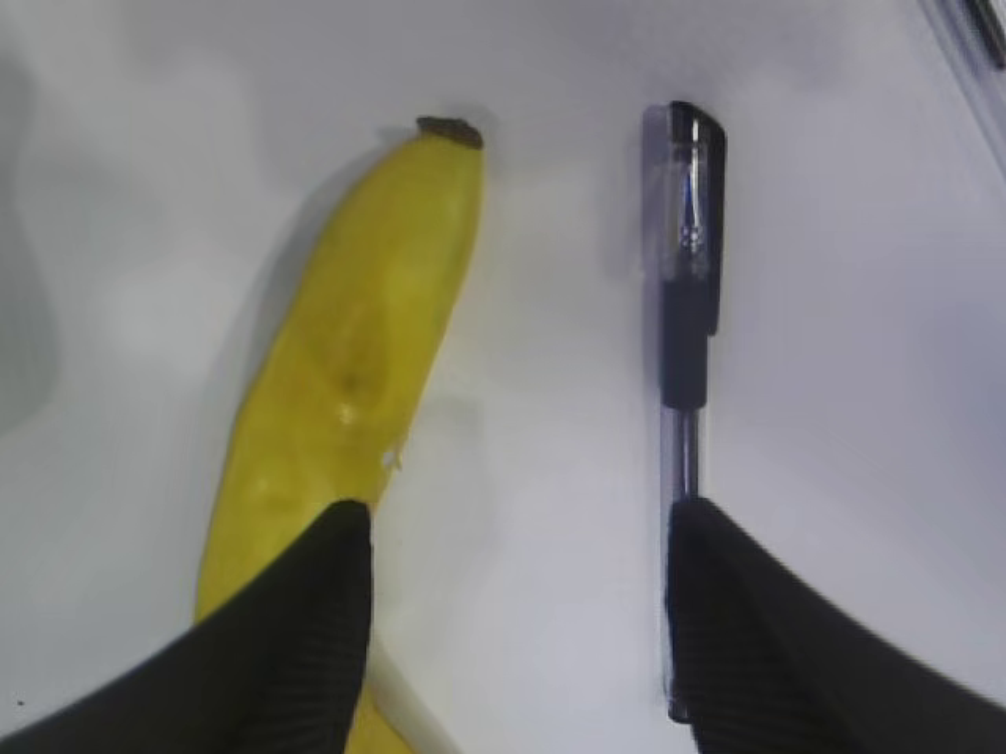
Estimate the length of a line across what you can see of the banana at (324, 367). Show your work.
Real span ~ 3.2 cm
Opposite edges: (270, 346), (417, 403)
Span in pixels = sqrt((417 - 270)**2 + (403 - 346)**2) = 158 px
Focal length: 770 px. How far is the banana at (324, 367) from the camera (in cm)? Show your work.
Depth = focal length * real span / span in pixels = 770 * 3.2 / 158 = 15.6 cm
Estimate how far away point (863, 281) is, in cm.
17.8
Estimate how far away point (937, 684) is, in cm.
7.1
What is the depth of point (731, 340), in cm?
18.2
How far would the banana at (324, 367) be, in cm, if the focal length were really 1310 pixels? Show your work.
Depth = focal length * real span / span in pixels = 1310 * 3.2 / 158 = 26.5 cm
